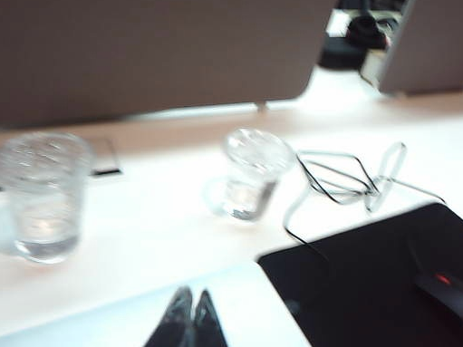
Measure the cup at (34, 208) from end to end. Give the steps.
Physical span ~ 13.9 cm
Edges: (27, 257), (47, 132)
Span in pixels = sqrt((47 - 27)**2 + (257 - 132)**2) = 127 px
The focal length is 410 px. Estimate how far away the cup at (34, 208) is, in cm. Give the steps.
Distance = focal length * physical span / span in pixels = 410 * 13.9 / 127 = 44.9 cm
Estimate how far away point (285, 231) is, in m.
0.565
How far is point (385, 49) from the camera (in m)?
1.194
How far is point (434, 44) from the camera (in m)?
0.953
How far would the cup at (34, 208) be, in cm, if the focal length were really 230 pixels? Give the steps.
Distance = focal length * physical span / span in pixels = 230 * 13.9 / 127 = 25.2 cm
